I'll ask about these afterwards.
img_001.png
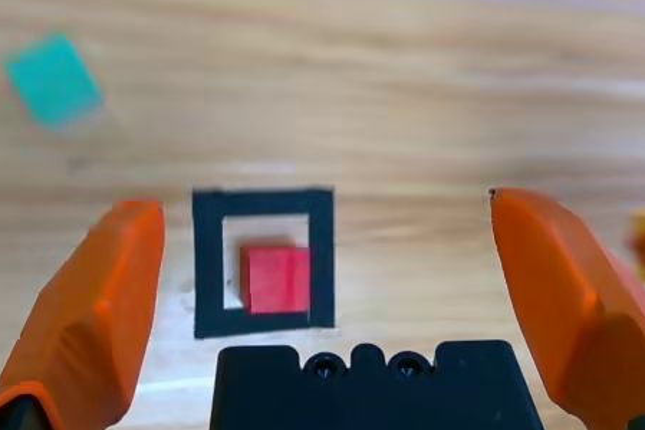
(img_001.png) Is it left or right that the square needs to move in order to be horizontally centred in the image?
right
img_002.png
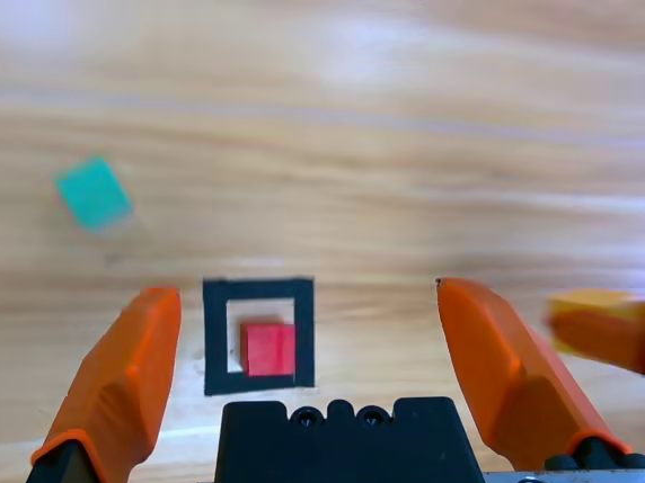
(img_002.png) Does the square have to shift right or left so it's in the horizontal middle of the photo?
right
